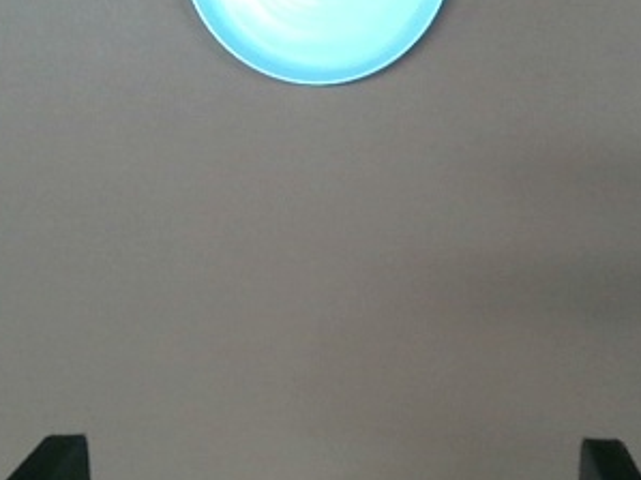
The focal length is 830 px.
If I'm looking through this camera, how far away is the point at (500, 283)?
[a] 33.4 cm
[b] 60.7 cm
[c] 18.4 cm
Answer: b
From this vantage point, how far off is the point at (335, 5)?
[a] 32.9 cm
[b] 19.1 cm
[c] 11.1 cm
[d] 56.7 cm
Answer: d
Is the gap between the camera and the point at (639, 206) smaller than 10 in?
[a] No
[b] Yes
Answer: a
